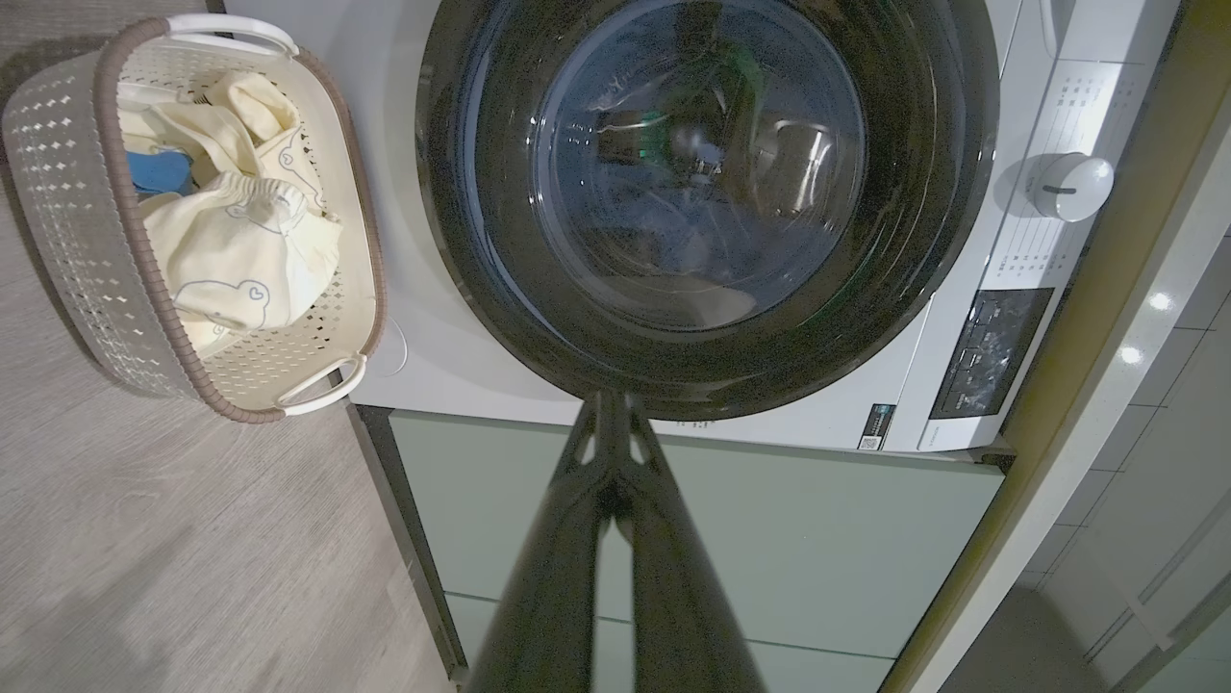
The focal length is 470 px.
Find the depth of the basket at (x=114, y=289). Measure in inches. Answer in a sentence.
The distance between the lens and the basket at (x=114, y=289) is 11.9 inches.
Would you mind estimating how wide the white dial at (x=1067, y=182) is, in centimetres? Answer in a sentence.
The estimated width of the white dial at (x=1067, y=182) is 6.3 centimetres.
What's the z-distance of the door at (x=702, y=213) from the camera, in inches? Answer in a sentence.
In this image, the depth of the door at (x=702, y=213) is roughly 18.2 inches.
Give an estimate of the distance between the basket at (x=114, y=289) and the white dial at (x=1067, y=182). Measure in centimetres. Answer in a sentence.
A straight line from the basket at (x=114, y=289) to the white dial at (x=1067, y=182) would be 71.9 centimetres long.
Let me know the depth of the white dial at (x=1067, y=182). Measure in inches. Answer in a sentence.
The camera is separated from the white dial at (x=1067, y=182) by 14.4 inches.
